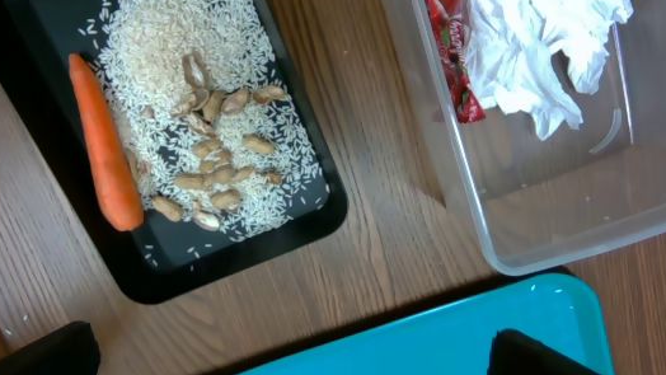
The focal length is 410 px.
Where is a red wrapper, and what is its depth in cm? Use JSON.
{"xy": [448, 9], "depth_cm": 27.2}
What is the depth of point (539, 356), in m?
0.078
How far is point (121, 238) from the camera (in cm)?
33.7
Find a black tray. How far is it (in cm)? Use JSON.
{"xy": [32, 75], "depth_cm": 30.2}
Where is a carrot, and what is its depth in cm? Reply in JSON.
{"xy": [117, 193], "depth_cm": 30.9}
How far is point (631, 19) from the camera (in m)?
0.309
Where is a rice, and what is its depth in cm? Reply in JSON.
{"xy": [184, 13], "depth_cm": 29.6}
